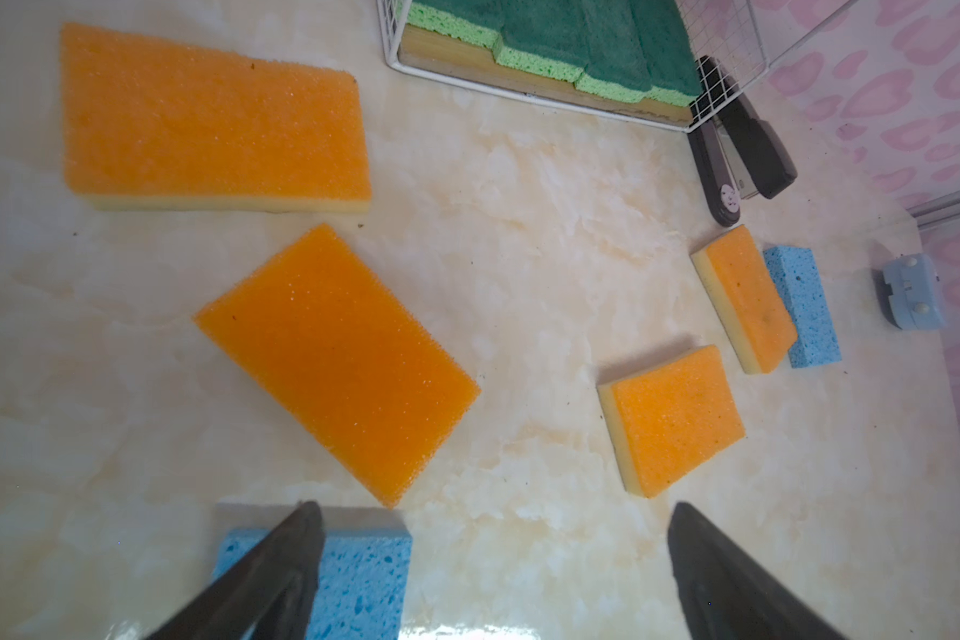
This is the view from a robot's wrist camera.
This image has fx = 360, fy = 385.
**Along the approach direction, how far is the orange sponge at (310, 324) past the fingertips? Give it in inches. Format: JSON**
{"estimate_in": 3.4}

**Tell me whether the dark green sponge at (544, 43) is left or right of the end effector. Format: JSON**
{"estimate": "right"}

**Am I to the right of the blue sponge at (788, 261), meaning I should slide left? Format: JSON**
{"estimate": false}

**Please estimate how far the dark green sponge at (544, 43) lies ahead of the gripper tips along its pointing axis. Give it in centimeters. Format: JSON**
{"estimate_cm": 24.2}

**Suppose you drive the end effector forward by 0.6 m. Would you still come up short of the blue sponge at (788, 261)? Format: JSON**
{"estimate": false}

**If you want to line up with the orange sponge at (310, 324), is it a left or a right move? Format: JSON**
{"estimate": "left"}

